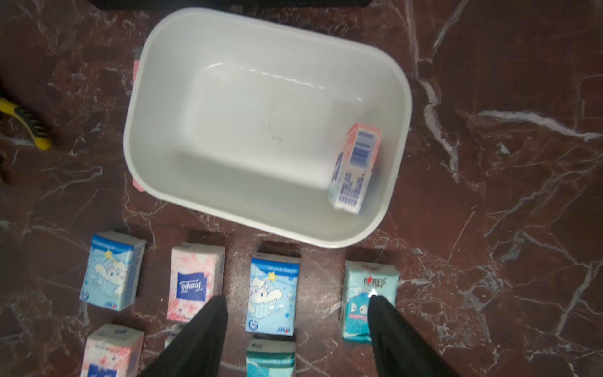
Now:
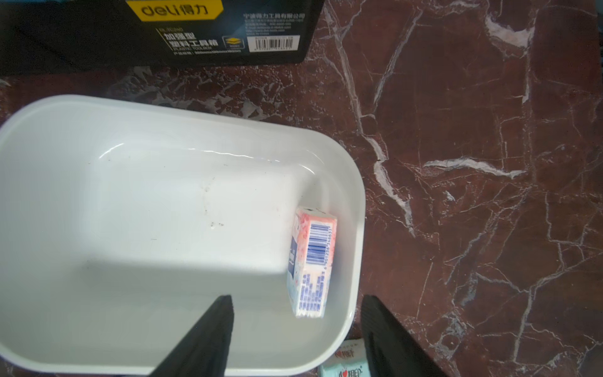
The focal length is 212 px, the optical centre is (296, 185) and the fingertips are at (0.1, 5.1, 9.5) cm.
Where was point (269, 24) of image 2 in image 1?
out of view
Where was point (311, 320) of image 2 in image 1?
[347, 214]
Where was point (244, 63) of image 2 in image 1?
[317, 4]
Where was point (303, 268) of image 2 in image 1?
[346, 168]
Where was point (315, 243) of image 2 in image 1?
[360, 148]
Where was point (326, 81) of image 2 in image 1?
[388, 25]
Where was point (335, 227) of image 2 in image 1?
[379, 139]
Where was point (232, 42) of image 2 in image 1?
out of view
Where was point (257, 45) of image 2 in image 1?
out of view
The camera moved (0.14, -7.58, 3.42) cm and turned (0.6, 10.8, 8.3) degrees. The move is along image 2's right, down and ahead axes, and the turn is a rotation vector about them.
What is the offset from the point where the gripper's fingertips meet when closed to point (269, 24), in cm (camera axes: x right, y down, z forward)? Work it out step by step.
In image 1: out of view, so can't triangulate
Depth by eye ≈ 15.3 cm
Right of the camera ≈ -1.9 cm
Down from the camera ≈ -10.9 cm
From the fingertips = (right, down, depth) - fingertips = (-1.9, -10.9, 15.3) - (0.1, 5.1, 9.5) = (-2.0, -16.0, 5.8) cm
Would the fingertips close on that exact spot? no
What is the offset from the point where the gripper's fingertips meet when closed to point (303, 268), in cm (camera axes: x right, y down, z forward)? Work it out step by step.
In image 1: (346, 168)
Lens distortion: small
With the camera's turn undone = (346, 168) rotated by (-0.6, -10.8, -8.3) degrees = (303, 167)
Shift in y = 167 - 268 = -101 px
Pixels from centre = 167 - 185 = -18 px
Depth = (focal length × move down - pixels from centre × move ahead) / shift = (212 × (-7.58) - (-18) × 3.42) / (-101) = (-1606.96 - (-61.56)) / (-101) = -1545.4 / (-101) = 15.3 cm
Right of the camera ≈ 0.5 cm
Down from the camera ≈ 5.6 cm
From the fingertips = (right, down, depth) - fingertips = (0.5, 5.6, 15.3) - (0.1, 5.1, 9.5) = (0.4, 0.5, 5.8) cm
Would the fingertips close on that exact spot? no
